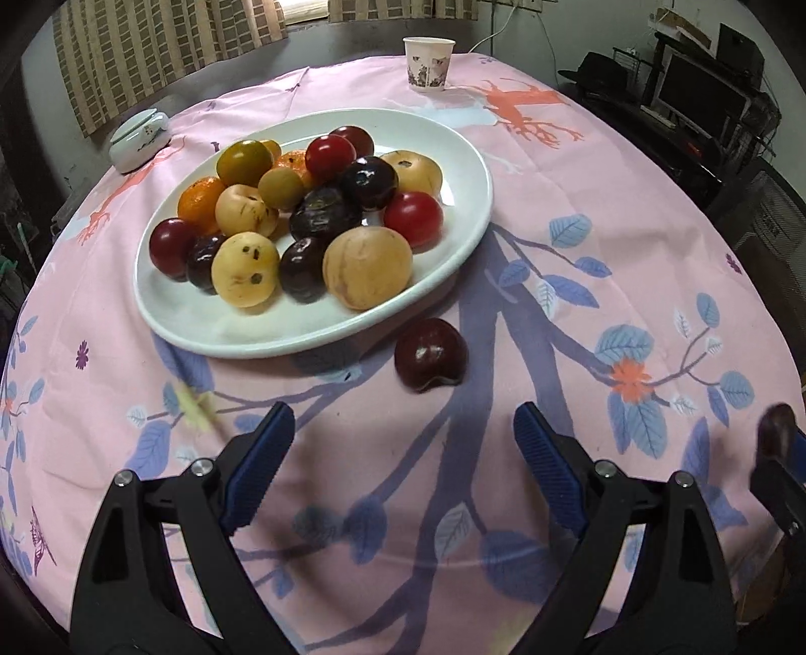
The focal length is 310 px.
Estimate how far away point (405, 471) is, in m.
0.12
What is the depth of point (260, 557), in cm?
9.4
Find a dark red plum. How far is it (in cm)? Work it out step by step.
Location: (428, 361)
Edge pixels: (394, 361), (466, 346)
Span in the image = √((466 − 394)² + (361 − 346)²) = 74 px
Actual span ≈ 3.2 cm
Distance from the camera = focal length × actual span / span in the image = 310 × 3.2 / 74 = 13.4 cm
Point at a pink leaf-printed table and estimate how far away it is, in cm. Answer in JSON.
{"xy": [604, 242], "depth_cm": 17.8}
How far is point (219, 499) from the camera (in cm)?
6.0
